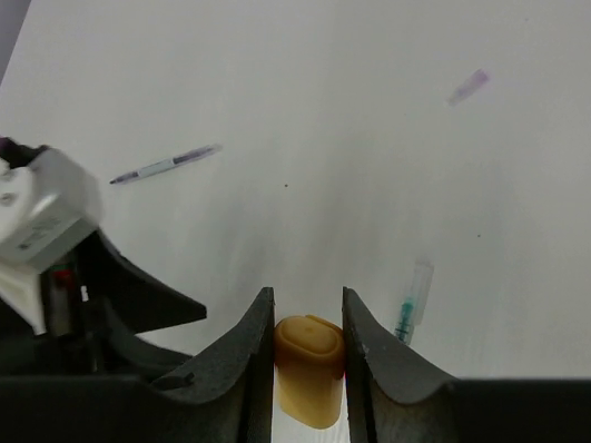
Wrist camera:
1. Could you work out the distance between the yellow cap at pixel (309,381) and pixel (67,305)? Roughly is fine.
146 millimeters
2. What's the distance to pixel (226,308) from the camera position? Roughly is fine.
379 millimeters
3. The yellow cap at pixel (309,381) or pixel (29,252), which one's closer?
the yellow cap at pixel (309,381)
